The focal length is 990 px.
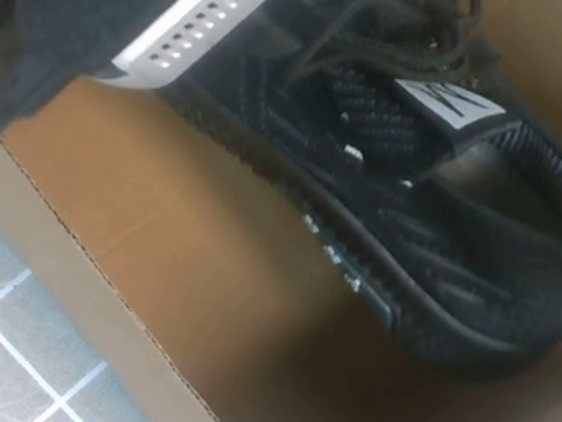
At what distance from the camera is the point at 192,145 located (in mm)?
437

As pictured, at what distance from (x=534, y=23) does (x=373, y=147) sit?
126 mm

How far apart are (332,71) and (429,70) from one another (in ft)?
0.096

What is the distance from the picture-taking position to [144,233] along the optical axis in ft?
1.390

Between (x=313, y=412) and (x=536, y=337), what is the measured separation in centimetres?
13.9

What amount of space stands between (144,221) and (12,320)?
0.066 m

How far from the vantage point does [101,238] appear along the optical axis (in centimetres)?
41.9

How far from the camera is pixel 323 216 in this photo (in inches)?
12.46

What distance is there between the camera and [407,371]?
44.4cm

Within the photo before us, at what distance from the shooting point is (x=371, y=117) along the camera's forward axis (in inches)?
11.85

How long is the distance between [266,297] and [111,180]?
83 mm

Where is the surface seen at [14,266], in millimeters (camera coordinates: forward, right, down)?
(411, -108, 23)

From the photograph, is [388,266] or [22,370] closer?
[388,266]

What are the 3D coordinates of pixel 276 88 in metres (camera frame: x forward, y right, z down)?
(0.307, -0.001, -0.038)

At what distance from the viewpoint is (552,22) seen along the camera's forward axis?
38.5 centimetres

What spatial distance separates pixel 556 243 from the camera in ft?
1.048

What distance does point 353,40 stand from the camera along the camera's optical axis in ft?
0.947

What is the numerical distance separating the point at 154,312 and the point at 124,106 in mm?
89

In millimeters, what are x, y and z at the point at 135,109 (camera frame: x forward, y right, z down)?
(432, -62, -43)

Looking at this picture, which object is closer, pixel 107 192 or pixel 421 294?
pixel 421 294

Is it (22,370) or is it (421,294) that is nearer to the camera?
(421,294)
